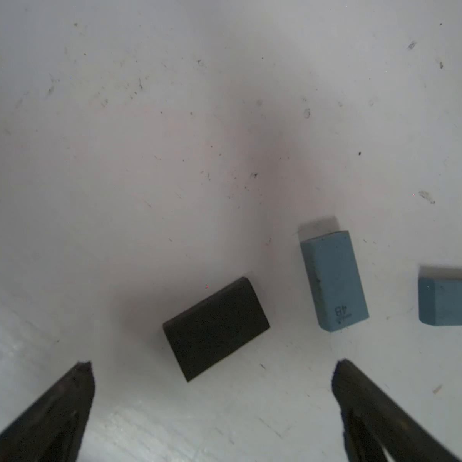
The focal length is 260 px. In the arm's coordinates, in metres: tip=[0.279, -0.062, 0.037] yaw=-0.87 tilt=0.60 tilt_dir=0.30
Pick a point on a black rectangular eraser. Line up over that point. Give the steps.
Black rectangular eraser: at (205, 334)
Spot straight below the gripper: (198, 350)
Offset right in the image ≈ 0.003 m
Offset up in the image ≈ 0.007 m
Image right, in the arm's axes = (cos(yaw), sin(yaw)) = (cos(-0.87), sin(-0.87)) = (0.645, -0.764)
Image up, in the arm's axes = (-sin(yaw), cos(yaw)) = (0.764, 0.645)
Move = offset right × image right + offset up × image up = 0.003 × (0.645, -0.764) + 0.007 × (0.764, 0.645) = (0.007, 0.002) m
Goal = tip + move = (0.279, -0.062) + (0.007, 0.002) = (0.286, -0.060) m
Distance to move = √(0.007² + 0.002²) = 0.007 m
Already lined up (within 0.02 m)? 0.007 < 0.02, so yes
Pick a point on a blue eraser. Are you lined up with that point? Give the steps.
Blue eraser: at (328, 252)
Spot straight below the gripper: (198, 350)
Offset right in the image ≈ 0.067 m
Offset up in the image ≈ 0.039 m
Image right, in the arm's axes = (cos(yaw), sin(yaw)) = (cos(-0.87), sin(-0.87)) = (0.645, -0.764)
Image up, in the arm's axes = (-sin(yaw), cos(yaw)) = (0.764, 0.645)
Move = offset right × image right + offset up × image up = 0.067 × (0.645, -0.764) + 0.039 × (0.764, 0.645) = (0.073, -0.026) m
Goal = tip + move = (0.279, -0.062) + (0.073, -0.026) = (0.352, -0.088) m
Distance to move = √(0.073² + (-0.026)²) = 0.077 m
Lined up (within 0.02 m)? 0.077 ≥ 0.02, so no
